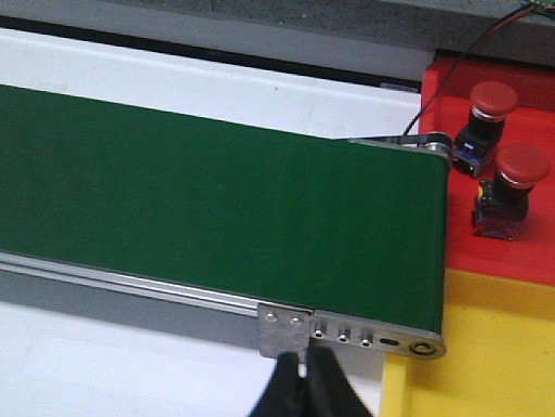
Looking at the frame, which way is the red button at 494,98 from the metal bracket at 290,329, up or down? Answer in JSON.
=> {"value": "up"}
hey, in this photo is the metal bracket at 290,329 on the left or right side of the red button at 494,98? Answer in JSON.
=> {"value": "left"}
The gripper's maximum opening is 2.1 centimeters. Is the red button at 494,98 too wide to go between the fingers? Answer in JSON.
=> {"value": true}
